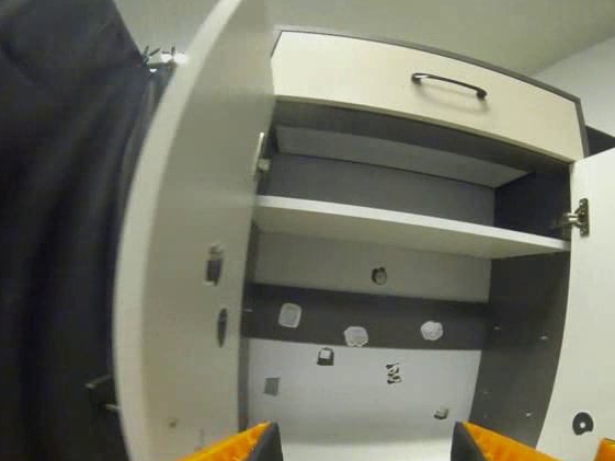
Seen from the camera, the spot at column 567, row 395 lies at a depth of 33.7 cm.
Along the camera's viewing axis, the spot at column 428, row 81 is 43.3 cm out.
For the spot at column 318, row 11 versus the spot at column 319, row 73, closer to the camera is the spot at column 319, row 73.
